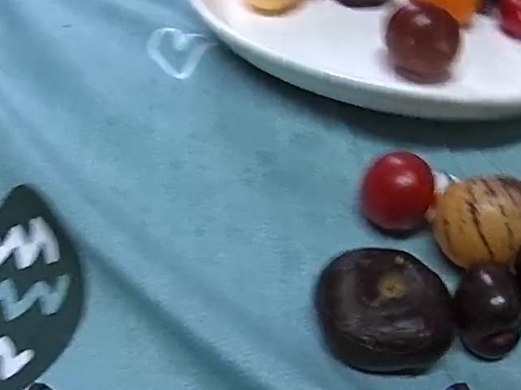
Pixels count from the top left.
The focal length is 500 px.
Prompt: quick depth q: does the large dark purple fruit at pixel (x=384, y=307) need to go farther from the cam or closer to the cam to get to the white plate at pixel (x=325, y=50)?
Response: Farther

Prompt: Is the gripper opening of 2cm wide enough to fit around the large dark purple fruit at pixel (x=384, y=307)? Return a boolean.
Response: False

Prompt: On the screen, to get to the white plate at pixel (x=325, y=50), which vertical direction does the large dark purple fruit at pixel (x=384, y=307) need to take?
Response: Up

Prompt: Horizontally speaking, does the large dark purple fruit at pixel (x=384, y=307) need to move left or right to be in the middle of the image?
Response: Left

